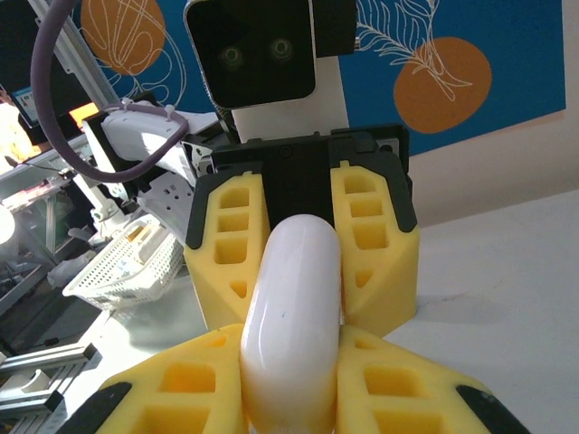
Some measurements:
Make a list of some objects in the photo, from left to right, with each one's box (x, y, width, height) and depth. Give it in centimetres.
- white plastic basket: [62, 215, 121, 95]; 88.6 cm
- blue orange wall poster: [74, 0, 491, 154]; 60.5 cm

